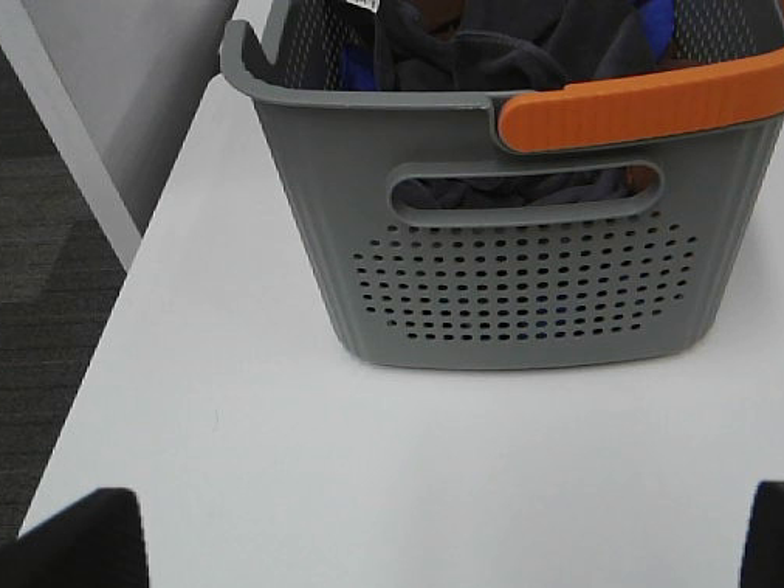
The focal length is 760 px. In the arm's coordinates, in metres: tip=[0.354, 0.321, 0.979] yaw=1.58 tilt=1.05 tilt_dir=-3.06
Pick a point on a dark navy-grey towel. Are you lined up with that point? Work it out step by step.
Dark navy-grey towel: at (495, 53)
Where the gripper would land, going straight down: below the image
Error right in the image ≈ 0.016 m
Error up in the image ≈ 0.378 m
Image right, in the arm's axes = (cos(yaw), sin(yaw)) = (cos(1.58), sin(1.58)) = (-0.009, 1.000)
Image up, in the arm's axes = (-sin(yaw), cos(yaw)) = (-1.000, -0.009)
Move = error right × image right + error up × image up = 0.016 × (-0.009, 1.000) + 0.378 × (-1.000, -0.009) = (-0.378, 0.013) m
New position = tip + move = (0.354, 0.321) + (-0.378, 0.013) = (-0.024, 0.334) m
Length of the move = √((-0.378)² + 0.013²) = 0.378 m
Lined up (within 0.02 m)? 0.378 ≥ 0.02, so no
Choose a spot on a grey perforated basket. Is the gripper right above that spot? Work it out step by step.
Grey perforated basket: at (526, 297)
Where the gripper would land, going straight down: below the image
Error right in the image ≈ 0.025 m
Error up in the image ≈ 0.214 m
Image right, in the arm's axes = (cos(yaw), sin(yaw)) = (cos(1.58), sin(1.58)) = (-0.009, 1.000)
Image up, in the arm's axes = (-sin(yaw), cos(yaw)) = (-1.000, -0.009)
Move = error right × image right + error up × image up = 0.025 × (-0.009, 1.000) + 0.214 × (-1.000, -0.009) = (-0.214, 0.023) m
New position = tip + move = (0.354, 0.321) + (-0.214, 0.023) = (0.140, 0.344) m
Length of the move = √((-0.214)² + 0.023²) = 0.215 m
Lined up (within 0.02 m)? 0.215 ≥ 0.02, so no
